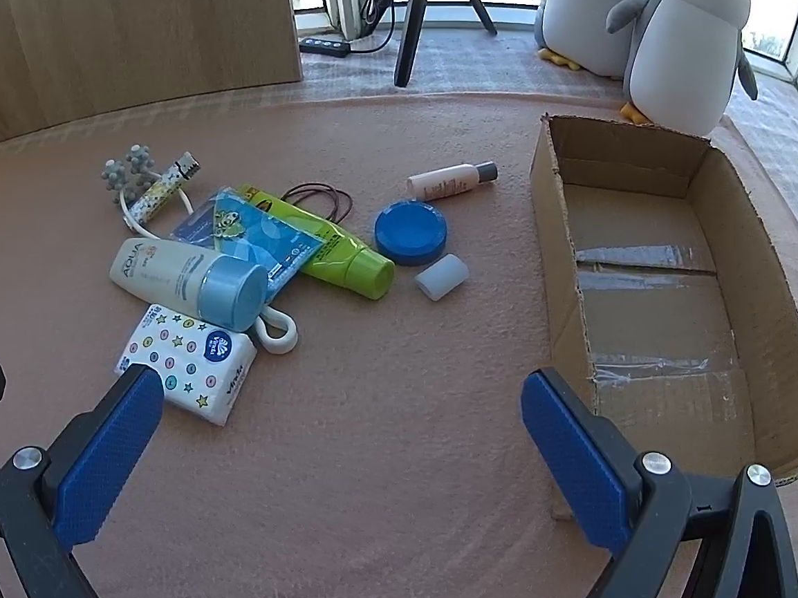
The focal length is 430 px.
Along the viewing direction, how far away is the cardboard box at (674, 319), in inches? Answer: 8.7 inches from the camera.
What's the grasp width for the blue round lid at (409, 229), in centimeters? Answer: Maybe 4.9 centimeters.
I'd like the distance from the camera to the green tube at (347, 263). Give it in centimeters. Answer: The green tube at (347, 263) sits about 26.4 centimeters away.
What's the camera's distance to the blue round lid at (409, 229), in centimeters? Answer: Its depth is about 28.9 centimeters.
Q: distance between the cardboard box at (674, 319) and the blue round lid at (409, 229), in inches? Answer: Just about 8.0 inches.
